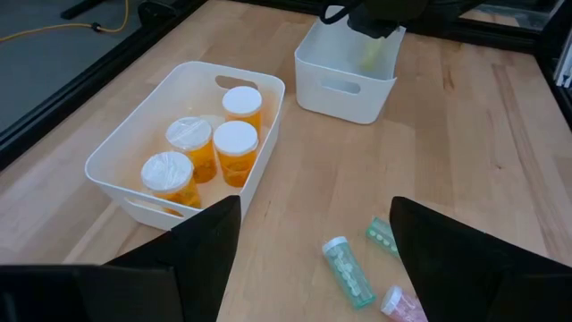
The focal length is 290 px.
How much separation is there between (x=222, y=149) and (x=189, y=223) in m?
0.209

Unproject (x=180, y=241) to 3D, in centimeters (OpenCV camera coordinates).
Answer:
(-2.6, 1.9, 7.1)

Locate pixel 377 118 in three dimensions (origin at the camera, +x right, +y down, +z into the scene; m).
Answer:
(0.134, -0.068, 0.435)

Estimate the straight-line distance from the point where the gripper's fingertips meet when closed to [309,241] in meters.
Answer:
0.202

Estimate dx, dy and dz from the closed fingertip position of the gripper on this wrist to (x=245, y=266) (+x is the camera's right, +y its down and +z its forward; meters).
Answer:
(-0.052, 0.081, 0.171)

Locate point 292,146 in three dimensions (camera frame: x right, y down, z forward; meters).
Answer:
(0.006, -0.024, 0.389)

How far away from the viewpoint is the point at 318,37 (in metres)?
0.490

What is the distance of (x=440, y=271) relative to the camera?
0.076 m

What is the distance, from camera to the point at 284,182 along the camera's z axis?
34.9cm

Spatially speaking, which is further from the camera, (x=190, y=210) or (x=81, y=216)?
(x=81, y=216)

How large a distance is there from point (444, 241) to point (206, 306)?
65mm

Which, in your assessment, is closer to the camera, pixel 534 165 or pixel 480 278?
pixel 480 278

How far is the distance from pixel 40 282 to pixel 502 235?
0.396 meters

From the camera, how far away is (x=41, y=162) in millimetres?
351

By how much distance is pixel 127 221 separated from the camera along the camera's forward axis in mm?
307

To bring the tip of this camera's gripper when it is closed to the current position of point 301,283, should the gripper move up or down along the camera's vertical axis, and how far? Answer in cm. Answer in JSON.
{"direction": "down", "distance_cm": 9.5}

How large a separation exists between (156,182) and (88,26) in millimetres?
2656

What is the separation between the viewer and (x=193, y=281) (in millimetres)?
69

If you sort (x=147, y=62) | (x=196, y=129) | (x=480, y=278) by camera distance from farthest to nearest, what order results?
(x=147, y=62) → (x=196, y=129) → (x=480, y=278)

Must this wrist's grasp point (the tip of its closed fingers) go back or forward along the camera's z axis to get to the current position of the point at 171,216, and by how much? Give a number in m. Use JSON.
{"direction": "forward", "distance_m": 0.146}

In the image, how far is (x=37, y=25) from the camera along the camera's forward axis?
86.49 inches

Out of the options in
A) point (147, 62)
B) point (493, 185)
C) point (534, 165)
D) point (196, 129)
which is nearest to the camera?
point (196, 129)

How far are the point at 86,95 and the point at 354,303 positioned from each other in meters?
0.459

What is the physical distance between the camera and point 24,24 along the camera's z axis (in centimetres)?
218.7

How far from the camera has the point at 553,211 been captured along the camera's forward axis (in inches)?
13.53

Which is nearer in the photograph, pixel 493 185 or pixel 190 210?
pixel 190 210

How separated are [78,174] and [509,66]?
745mm
